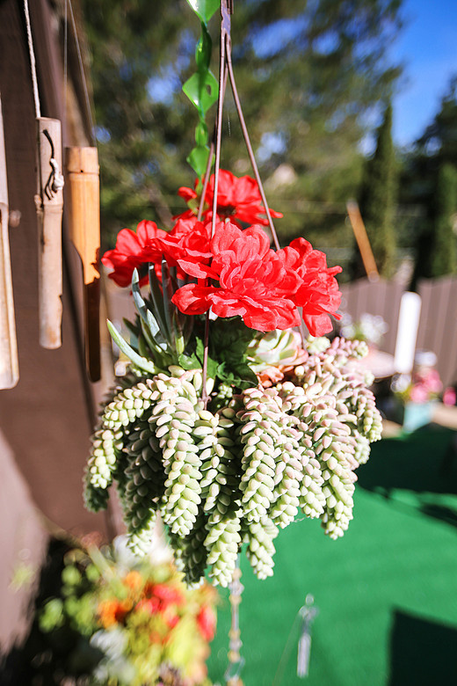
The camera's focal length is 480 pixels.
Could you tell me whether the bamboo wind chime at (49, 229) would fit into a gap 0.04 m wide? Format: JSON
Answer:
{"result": true}
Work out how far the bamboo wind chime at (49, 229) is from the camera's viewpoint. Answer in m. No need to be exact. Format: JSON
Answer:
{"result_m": 0.54}
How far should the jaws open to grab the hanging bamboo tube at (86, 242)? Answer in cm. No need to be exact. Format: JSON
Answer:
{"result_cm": 3}
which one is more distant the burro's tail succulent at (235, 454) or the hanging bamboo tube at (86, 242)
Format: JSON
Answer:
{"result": "hanging bamboo tube"}
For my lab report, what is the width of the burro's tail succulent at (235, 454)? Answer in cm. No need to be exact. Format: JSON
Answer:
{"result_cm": 30}
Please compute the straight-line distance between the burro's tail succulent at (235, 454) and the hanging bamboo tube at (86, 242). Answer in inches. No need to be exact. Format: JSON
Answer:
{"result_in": 12}
